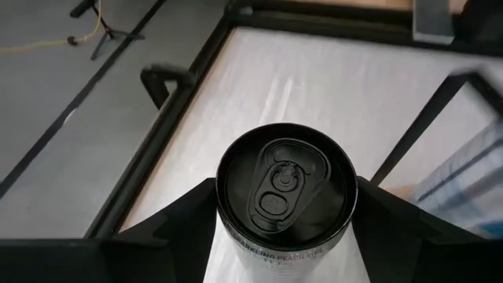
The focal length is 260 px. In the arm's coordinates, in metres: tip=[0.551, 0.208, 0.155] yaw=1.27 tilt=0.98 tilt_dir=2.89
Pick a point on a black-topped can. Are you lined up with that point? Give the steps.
Black-topped can: at (284, 185)
Going straight down, the gripper lands at: (277, 188)
Gap right in the image ≈ 0.002 m
Gap up in the image ≈ -0.004 m
Image right, in the arm's axes = (cos(yaw), sin(yaw)) = (cos(1.27), sin(1.27)) = (0.296, 0.955)
Image up, in the arm's axes = (-sin(yaw), cos(yaw)) = (-0.955, 0.296)
Move = gap right × image right + gap up × image up = 0.002 × (0.296, 0.955) + (-0.004) × (-0.955, 0.296) = (0.004, 0.001) m
Goal = tip + move = (0.551, 0.208) + (0.004, 0.001) = (0.555, 0.209) m
Distance to move = √(0.004² + 0.001²) = 0.004 m
Lined up (within 0.02 m)? 0.004 < 0.02, so yes
